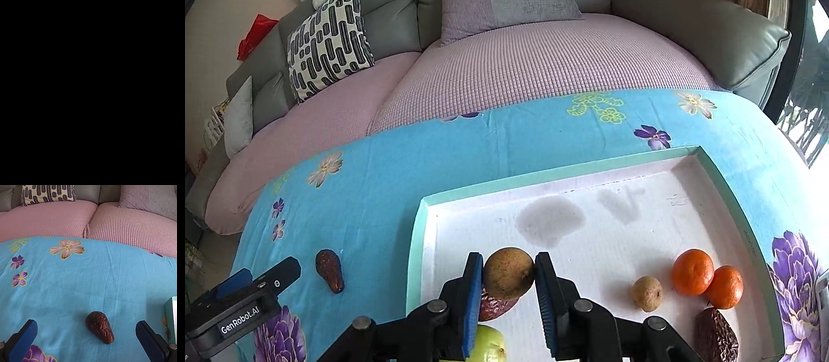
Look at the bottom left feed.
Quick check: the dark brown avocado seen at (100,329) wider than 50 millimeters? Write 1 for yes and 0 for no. 0
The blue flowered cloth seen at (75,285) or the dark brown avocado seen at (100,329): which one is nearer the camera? the dark brown avocado
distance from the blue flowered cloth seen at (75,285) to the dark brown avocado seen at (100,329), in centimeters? 10.1 centimeters
